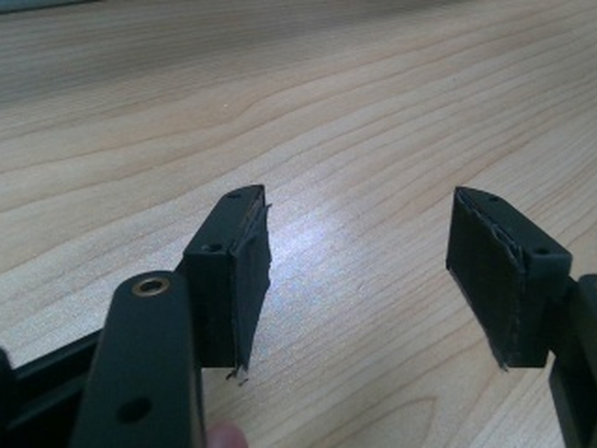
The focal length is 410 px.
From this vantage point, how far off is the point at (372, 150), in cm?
16.8 cm
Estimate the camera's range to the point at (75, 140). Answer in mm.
142 mm
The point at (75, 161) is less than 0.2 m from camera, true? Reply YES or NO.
YES
